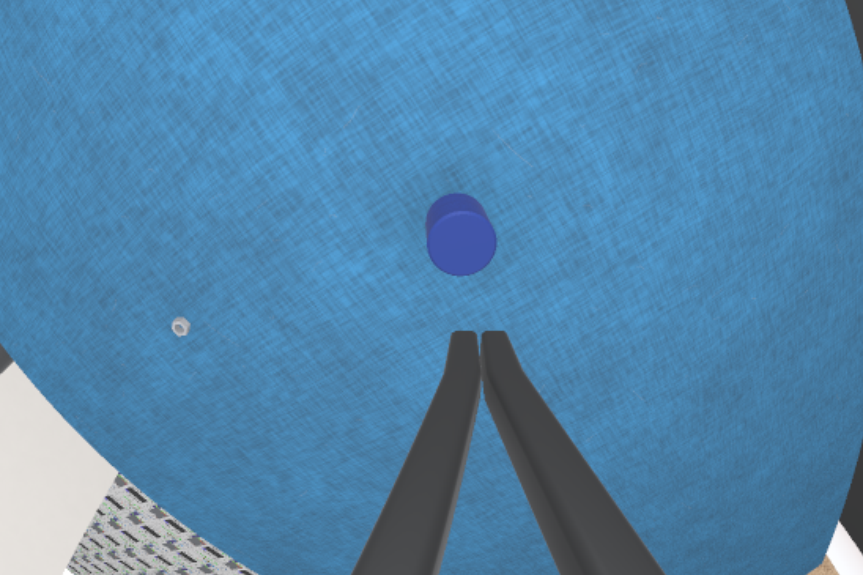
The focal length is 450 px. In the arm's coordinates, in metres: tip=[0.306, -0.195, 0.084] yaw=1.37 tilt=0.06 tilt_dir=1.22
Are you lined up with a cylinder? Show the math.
Cylinder: pixel (459, 235)
Going straight down, the gripper lands at: (454, 242)
Gap right in the image ≈ 0.001 m
Gap up in the image ≈ 0.003 m
Image right, in the arm's axes = (cos(yaw), sin(yaw)) = (cos(1.37), sin(1.37)) = (0.199, 0.980)
Image up, in the arm's axes = (-sin(yaw), cos(yaw)) = (-0.980, 0.199)
Move = gap right × image right + gap up × image up = 0.001 × (0.199, 0.980) + 0.003 × (-0.980, 0.199) = (-0.003, 0.002) m
Target = tip + move = (0.306, -0.195) + (-0.003, 0.002) = (0.303, -0.193) m
Distance to move = √((-0.003)² + 0.002²) = 0.004 m
Lined up (within 0.02 m)? 0.004 < 0.02, so yes
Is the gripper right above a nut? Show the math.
Nut: pixel (180, 330)
Going straight down, the gripper lands at: (454, 242)
Gap right in the image ≈ -0.156 m
Gap up in the image ≈ -0.063 m
Image right, in the arm's axes = (cos(yaw), sin(yaw)) = (cos(1.37), sin(1.37)) = (0.199, 0.980)
Image up, in the arm's axes = (-sin(yaw), cos(yaw)) = (-0.980, 0.199)
Move = gap right × image right + gap up × image up = -0.156 × (0.199, 0.980) + (-0.063) × (-0.980, 0.199) = (0.031, -0.165) m
Target = tip + move = (0.306, -0.195) + (0.031, -0.165) = (0.337, -0.360) m
Distance to move = √(0.031² + (-0.165)²) = 0.168 m
Lined up (within 0.02 m)? 0.168 ≥ 0.02, so no
